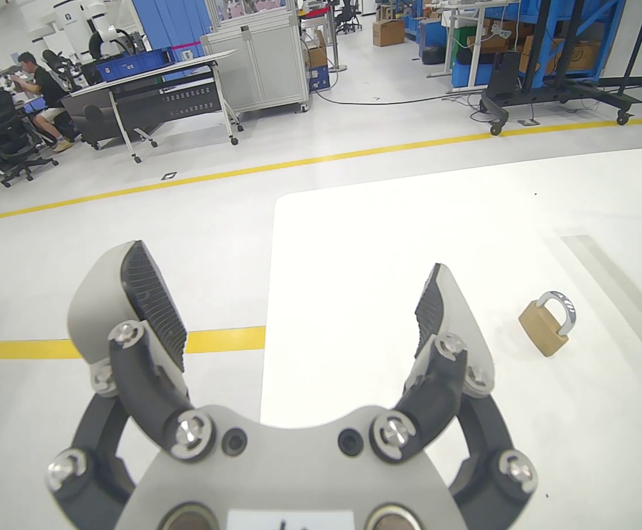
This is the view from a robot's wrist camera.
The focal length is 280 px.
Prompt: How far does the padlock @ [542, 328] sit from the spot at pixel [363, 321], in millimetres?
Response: ~169 mm

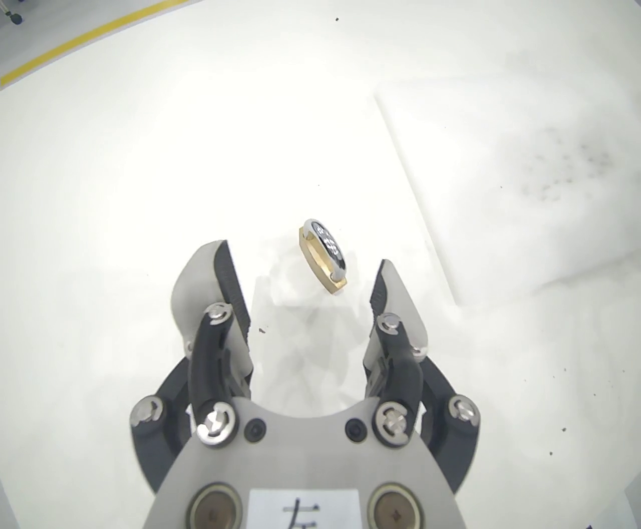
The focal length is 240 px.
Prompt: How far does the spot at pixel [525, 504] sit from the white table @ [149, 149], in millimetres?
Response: ~398 mm

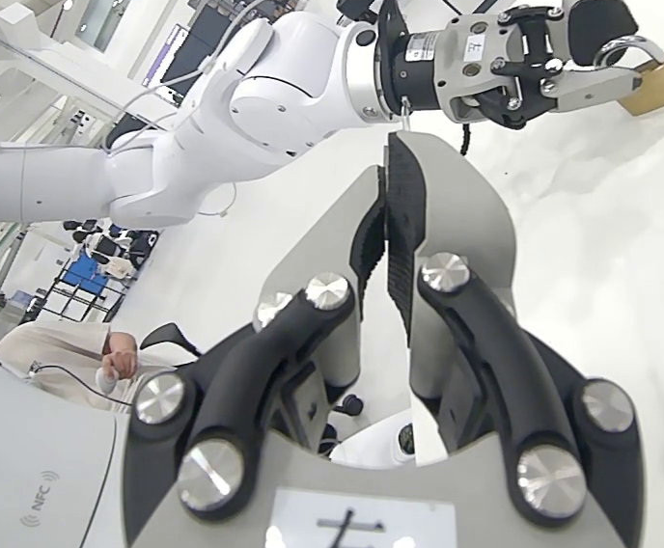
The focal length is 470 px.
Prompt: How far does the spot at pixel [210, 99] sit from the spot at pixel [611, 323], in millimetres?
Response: ~353 mm

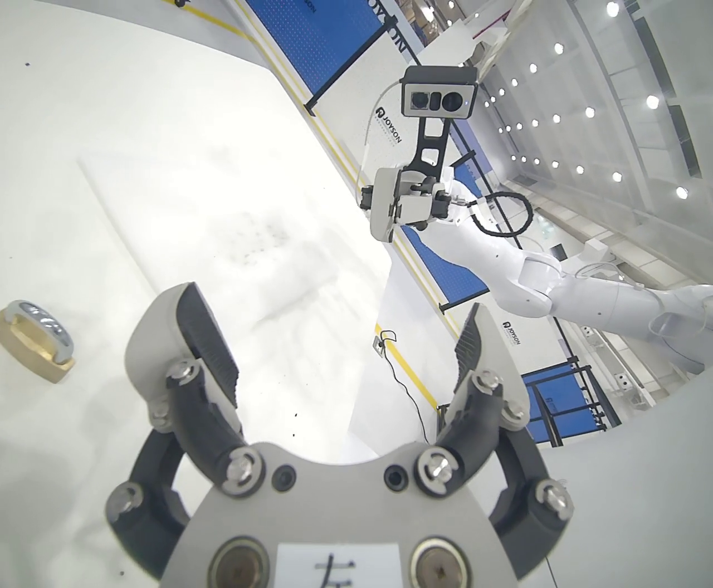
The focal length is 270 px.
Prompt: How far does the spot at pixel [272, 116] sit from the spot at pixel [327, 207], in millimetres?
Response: ~210 mm

